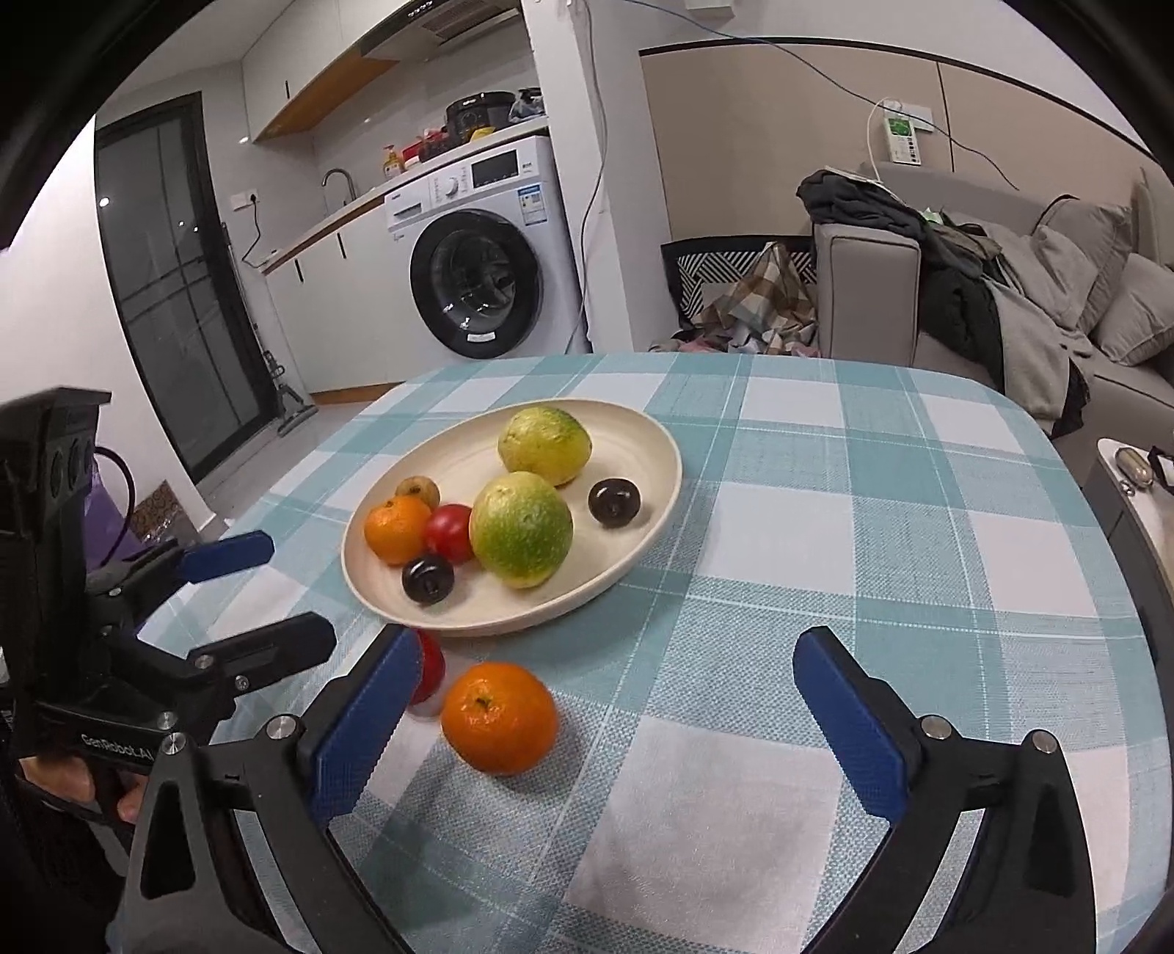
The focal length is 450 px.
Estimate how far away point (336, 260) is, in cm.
137.4
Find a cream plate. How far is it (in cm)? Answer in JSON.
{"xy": [629, 445], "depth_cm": 27.8}
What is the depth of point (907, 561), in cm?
18.2
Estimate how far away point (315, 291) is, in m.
1.52
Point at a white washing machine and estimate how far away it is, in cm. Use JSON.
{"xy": [483, 260], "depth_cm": 130.4}
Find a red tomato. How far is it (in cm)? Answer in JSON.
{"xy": [446, 531], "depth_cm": 21.5}
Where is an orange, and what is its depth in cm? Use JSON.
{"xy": [499, 720], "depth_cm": 12.9}
